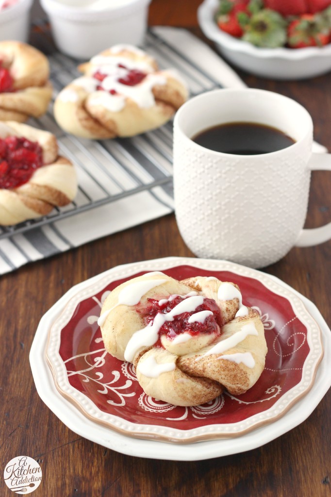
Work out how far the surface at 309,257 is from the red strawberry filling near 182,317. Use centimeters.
Approx. 15.8 centimeters
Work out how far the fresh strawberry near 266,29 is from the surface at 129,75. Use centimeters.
Approx. 14.5 centimeters
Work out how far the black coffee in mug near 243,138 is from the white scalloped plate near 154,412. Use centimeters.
Approx. 20.8 centimeters
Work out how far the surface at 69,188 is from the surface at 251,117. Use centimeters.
Approx. 14.5 centimeters
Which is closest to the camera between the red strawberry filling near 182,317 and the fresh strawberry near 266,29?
The red strawberry filling
